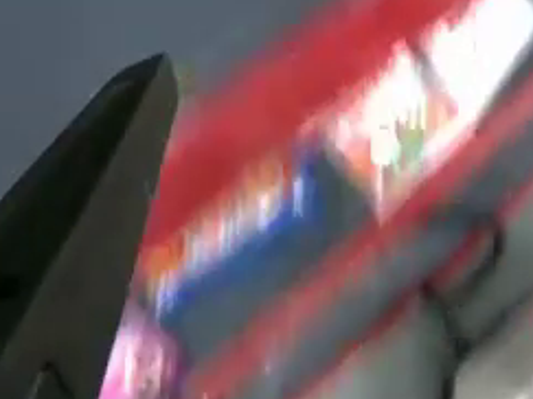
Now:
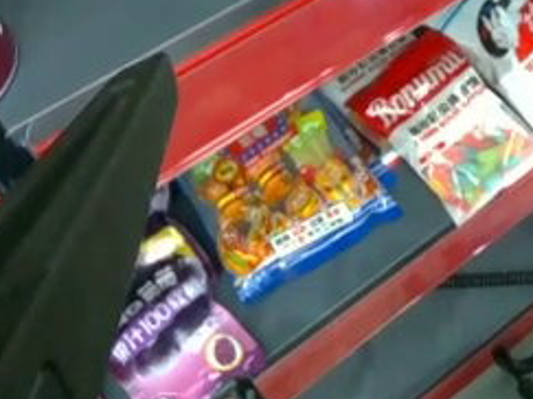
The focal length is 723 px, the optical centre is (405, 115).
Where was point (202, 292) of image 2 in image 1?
hidden
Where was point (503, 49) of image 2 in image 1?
hidden
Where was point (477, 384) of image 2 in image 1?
[403, 322]
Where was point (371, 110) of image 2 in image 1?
hidden
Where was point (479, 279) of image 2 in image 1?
hidden
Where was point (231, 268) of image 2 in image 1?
[142, 273]
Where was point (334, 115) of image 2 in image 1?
hidden
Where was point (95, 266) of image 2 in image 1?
on the gripper
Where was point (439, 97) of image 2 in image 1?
hidden
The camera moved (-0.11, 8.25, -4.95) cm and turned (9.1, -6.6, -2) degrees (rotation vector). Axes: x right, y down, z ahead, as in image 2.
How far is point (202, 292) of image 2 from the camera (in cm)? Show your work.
Match in image 1: hidden, so can't triangulate
Depth: about 64.1 cm
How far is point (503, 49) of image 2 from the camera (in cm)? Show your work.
Match in image 1: hidden, so can't triangulate
Depth: about 74.4 cm
